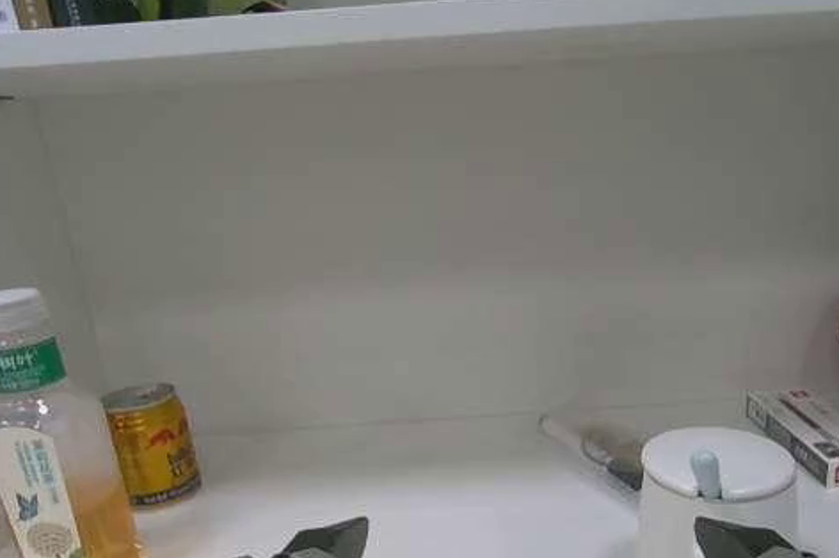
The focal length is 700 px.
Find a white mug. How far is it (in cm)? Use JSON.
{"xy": [717, 503], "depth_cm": 36.4}
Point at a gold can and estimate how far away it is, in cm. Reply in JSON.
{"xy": [150, 443], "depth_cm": 55.5}
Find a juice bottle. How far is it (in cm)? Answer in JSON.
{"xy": [38, 450], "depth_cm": 42.7}
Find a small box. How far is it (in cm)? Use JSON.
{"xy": [818, 438], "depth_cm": 56.9}
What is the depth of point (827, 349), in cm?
69.9
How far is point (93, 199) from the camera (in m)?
0.636
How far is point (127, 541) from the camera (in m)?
0.486
